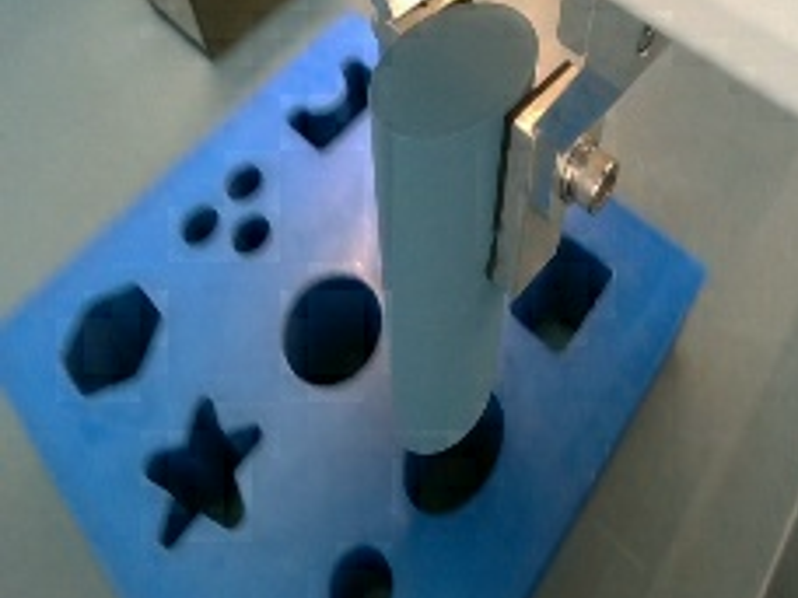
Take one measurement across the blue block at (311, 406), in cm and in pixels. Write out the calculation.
True size ≈ 23.3 cm
Opposite edges: (89, 249), (540, 569)
Size in pixels = √((540 − 89)² + (569 − 249)²) = 553 px
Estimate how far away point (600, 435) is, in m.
0.212
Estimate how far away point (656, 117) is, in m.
0.350
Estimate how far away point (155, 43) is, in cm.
40.6
